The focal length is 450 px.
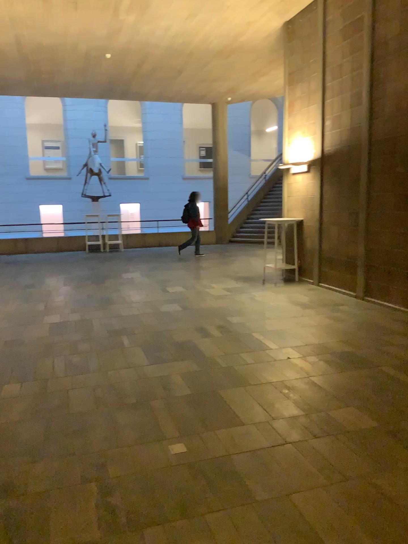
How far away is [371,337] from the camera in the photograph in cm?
482

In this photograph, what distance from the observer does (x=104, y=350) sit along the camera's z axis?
15.1 feet

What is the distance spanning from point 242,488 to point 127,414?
1150mm

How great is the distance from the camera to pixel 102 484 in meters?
2.47

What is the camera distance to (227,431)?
3.00 meters

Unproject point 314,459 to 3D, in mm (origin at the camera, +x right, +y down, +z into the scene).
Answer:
(657, 1139, 2658)

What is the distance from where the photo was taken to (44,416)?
10.7 ft

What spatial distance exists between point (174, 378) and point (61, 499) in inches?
65.2

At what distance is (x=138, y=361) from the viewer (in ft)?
14.2

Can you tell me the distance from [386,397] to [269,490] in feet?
4.89

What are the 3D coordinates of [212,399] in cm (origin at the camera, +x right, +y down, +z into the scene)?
(7, 103, 348)

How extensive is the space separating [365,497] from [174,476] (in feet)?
3.34

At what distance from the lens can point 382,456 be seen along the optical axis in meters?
2.65

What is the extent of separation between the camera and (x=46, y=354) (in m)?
4.49

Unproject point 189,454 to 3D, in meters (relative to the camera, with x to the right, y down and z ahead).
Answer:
(-0.08, 1.14, 2.73)

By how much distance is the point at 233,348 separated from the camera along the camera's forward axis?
4660mm
